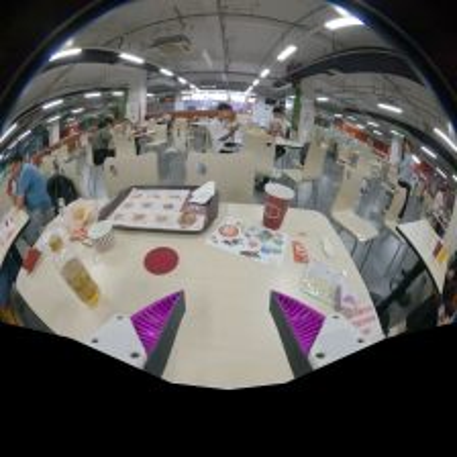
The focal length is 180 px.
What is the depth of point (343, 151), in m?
3.56
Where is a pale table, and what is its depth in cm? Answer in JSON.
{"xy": [215, 307], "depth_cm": 32.8}
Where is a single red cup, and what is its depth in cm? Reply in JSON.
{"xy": [278, 205], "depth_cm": 48.5}
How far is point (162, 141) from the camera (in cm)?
299.2
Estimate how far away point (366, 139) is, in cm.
533.6
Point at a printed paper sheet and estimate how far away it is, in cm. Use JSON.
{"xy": [249, 239], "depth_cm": 50.1}
